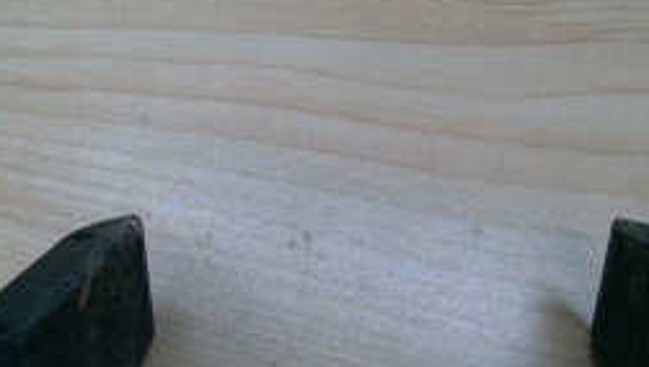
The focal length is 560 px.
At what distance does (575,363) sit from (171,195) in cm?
8.3

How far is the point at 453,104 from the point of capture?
5.01 inches

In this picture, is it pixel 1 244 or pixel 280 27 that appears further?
pixel 280 27

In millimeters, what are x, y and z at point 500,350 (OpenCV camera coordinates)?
(32, 30, 98)

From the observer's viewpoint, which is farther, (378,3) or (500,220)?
(378,3)

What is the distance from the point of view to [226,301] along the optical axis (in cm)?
10.3

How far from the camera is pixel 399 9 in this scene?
0.469 ft

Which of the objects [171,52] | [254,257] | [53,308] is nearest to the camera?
[53,308]

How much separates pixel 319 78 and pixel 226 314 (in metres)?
0.058

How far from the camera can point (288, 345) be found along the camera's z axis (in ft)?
0.324

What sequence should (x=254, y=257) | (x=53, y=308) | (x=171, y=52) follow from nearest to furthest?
1. (x=53, y=308)
2. (x=254, y=257)
3. (x=171, y=52)

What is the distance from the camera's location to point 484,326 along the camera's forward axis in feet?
0.330

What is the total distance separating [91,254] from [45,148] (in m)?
0.058

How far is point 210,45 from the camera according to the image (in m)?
0.136

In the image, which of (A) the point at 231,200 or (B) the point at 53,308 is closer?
(B) the point at 53,308

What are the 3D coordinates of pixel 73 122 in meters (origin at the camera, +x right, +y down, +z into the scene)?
(-0.055, -0.013, 0.124)

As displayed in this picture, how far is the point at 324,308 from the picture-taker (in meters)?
0.102

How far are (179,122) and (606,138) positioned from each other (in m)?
0.093

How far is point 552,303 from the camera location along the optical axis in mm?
103

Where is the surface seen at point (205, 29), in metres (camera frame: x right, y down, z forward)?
(-0.029, -0.037, 0.139)

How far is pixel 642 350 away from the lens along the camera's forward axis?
0.252ft

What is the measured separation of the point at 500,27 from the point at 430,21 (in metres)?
0.017

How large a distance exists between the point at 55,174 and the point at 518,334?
97 mm
